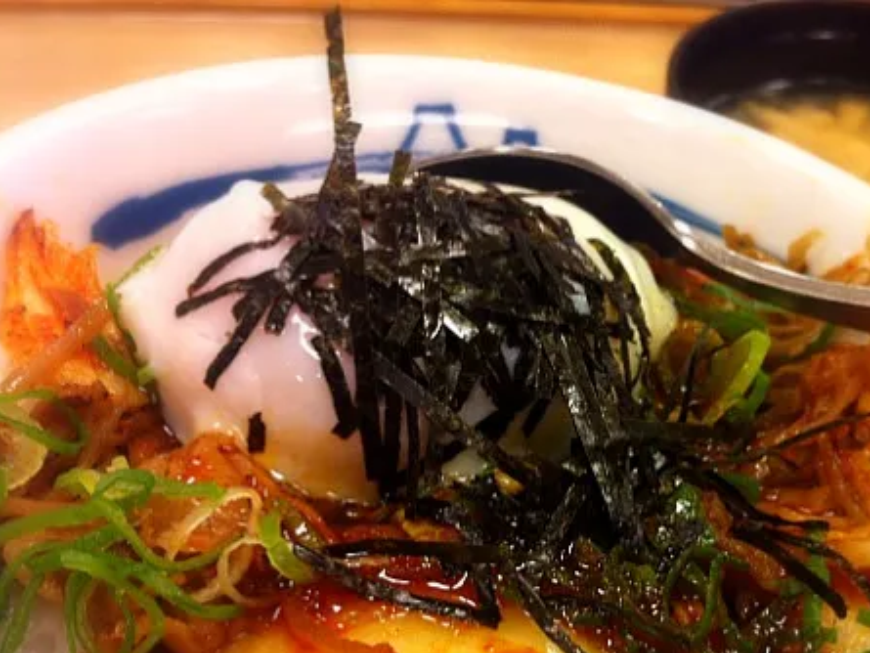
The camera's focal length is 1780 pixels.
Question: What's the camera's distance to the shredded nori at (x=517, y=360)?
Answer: approximately 8 inches

